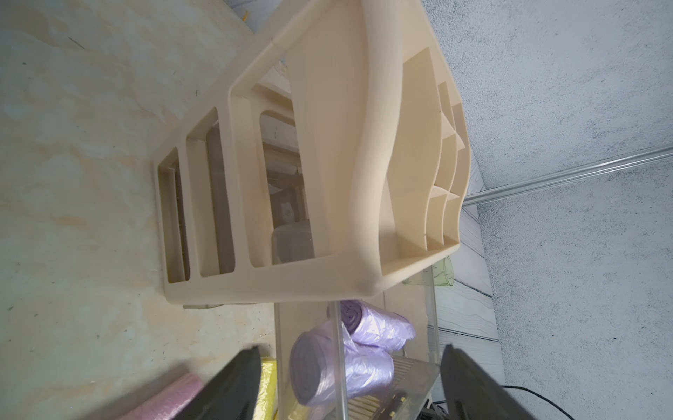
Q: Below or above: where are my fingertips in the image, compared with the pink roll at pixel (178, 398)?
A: The fingertips appear above the pink roll at pixel (178, 398) in the image.
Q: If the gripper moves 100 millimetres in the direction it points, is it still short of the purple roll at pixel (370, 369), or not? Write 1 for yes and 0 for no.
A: 0
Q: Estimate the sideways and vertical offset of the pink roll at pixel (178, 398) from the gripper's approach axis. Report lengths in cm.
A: In the gripper's frame, pointing the fingers straight at the pink roll at pixel (178, 398) calls for a shift of 15.6 centimetres to the left and 14.9 centimetres down.
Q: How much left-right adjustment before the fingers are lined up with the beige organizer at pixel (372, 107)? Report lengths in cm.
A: 1.2 centimetres to the right to line up with the beige organizer at pixel (372, 107).
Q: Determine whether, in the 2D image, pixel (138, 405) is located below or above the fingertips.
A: In the 2D image, pixel (138, 405) is below the fingertips.
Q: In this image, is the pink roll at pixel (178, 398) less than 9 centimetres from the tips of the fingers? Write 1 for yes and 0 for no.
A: 0
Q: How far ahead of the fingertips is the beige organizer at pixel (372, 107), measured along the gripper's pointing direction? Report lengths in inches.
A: About 1.9 inches, forward only.
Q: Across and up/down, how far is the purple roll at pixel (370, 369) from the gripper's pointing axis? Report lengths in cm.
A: To center the purple roll at pixel (370, 369) on the tool axis, the gripper moves 2.1 centimetres to the right and 10.2 centimetres down.
